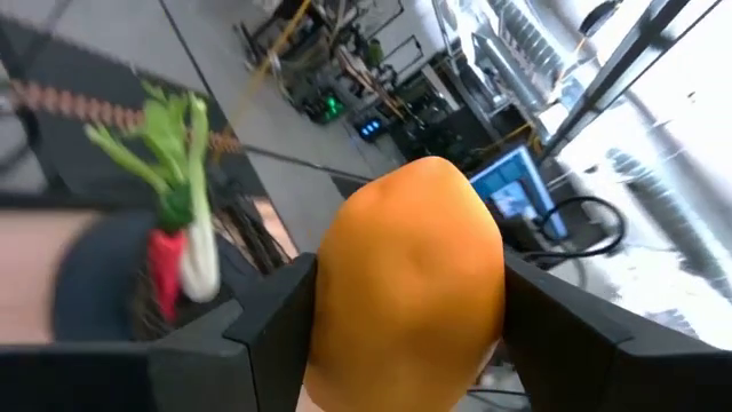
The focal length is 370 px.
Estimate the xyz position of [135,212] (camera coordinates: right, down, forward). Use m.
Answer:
(-0.370, 0.005, 0.583)

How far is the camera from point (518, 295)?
8.9cm

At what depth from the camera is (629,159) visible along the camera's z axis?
3840 millimetres

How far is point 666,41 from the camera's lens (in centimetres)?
164.6

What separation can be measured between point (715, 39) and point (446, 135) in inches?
129.37

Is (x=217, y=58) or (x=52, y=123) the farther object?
(x=217, y=58)

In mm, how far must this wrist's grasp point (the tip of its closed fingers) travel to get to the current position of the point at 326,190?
3774

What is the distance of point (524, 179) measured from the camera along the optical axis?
1434 mm

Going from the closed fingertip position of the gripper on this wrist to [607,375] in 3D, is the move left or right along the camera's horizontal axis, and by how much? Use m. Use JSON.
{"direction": "right", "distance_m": 0.030}

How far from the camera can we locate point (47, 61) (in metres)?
1.772

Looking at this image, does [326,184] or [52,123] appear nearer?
[52,123]

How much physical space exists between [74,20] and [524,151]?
2.567 meters

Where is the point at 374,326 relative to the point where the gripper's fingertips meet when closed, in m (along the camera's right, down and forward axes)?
(-0.009, 0.007, -0.028)

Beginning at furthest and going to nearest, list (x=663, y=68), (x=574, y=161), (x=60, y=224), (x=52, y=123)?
1. (x=574, y=161)
2. (x=663, y=68)
3. (x=52, y=123)
4. (x=60, y=224)

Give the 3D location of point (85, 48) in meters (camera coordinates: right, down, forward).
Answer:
(-1.592, -0.903, 2.055)

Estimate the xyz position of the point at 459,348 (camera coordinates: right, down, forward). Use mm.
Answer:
(21, 32, 84)

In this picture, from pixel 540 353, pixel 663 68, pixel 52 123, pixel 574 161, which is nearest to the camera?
pixel 540 353

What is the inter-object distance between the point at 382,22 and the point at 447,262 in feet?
18.739

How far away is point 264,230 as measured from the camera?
84.5cm

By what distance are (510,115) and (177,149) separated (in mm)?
5278

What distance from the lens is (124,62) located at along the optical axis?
2264mm

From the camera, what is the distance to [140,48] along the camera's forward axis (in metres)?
2.526

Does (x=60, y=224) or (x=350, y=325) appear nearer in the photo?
(x=350, y=325)

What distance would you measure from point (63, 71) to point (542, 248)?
7.623 ft

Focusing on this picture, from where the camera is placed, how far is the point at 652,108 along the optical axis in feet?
11.214

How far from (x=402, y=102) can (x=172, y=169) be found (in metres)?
5.523

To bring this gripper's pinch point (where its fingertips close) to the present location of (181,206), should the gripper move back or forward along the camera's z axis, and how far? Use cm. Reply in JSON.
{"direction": "forward", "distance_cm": 34.5}
